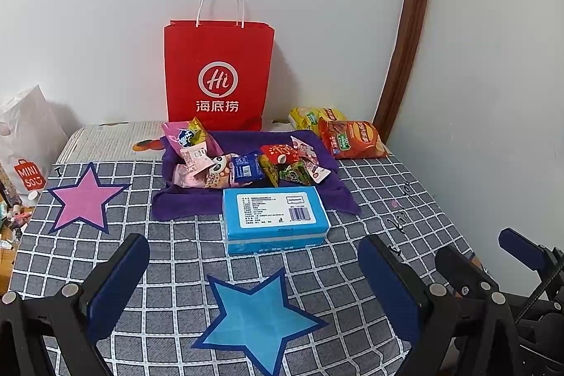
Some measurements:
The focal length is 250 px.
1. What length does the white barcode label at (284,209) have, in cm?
11.3 cm
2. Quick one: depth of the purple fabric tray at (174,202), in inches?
15.9 in
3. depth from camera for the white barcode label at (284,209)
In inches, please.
14.9 in
